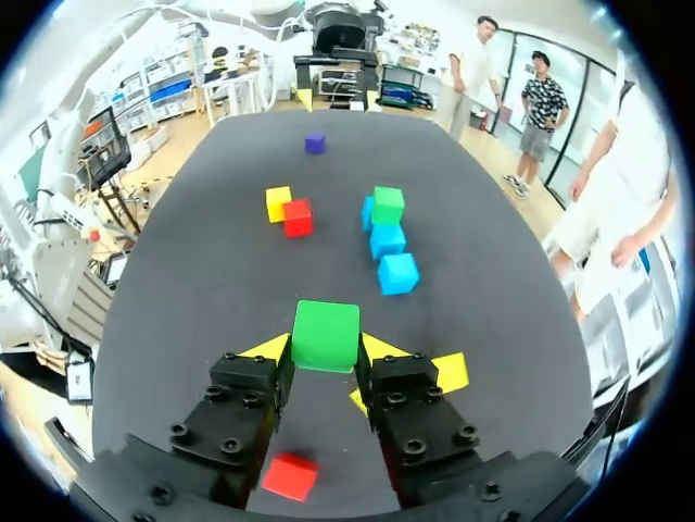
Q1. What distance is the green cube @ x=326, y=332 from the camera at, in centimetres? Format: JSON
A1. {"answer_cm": 9.4}

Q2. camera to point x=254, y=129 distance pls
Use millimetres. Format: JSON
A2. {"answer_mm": 477}

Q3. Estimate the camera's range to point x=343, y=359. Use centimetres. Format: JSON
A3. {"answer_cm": 8.8}

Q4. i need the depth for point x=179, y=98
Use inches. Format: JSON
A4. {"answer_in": 106.0}

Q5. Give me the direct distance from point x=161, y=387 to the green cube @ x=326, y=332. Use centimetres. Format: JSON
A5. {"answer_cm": 19.4}

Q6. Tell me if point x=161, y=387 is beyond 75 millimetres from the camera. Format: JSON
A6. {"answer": true}

